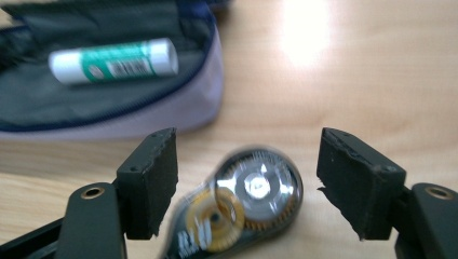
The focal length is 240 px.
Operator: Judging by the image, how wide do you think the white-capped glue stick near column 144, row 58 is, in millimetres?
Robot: Just about 26 millimetres.
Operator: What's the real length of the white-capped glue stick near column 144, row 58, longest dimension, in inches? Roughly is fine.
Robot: around 4 inches
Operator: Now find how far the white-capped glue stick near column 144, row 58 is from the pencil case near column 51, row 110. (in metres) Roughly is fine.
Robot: It comes to 0.08 metres.
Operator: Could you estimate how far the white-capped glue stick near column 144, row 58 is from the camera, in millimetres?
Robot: It's roughly 178 millimetres from the lens.
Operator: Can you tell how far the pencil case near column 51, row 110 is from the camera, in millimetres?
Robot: Roughly 175 millimetres.
